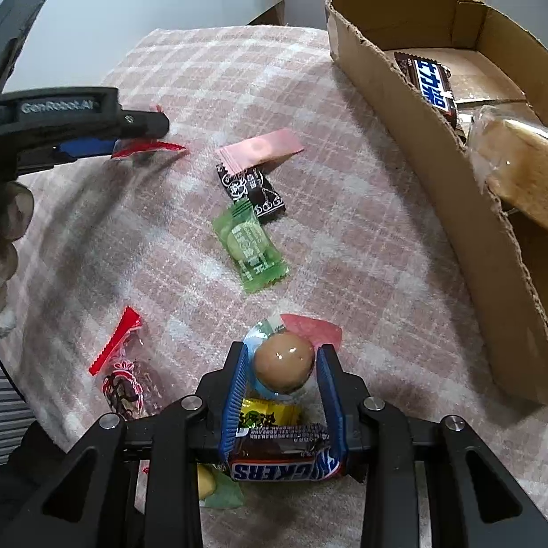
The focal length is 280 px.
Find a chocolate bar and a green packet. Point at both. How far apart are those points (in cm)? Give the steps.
Chocolate bar: at (251, 184), depth ~ 14.2 cm
Green packet: at (261, 264), depth ~ 14.0 cm
Gap across the image ~ 4.4 cm
Depth gap = 14.2 - 14.0 = 0.2 cm
Total distance = sqrt(gap across the image**2 + depth gap**2) = sqrt(4.4**2 + 0.2**2) = 4.4 cm
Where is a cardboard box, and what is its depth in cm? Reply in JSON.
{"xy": [504, 260], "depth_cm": 7.0}
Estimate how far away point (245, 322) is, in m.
0.138
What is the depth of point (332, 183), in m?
0.143
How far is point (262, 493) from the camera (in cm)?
11.8
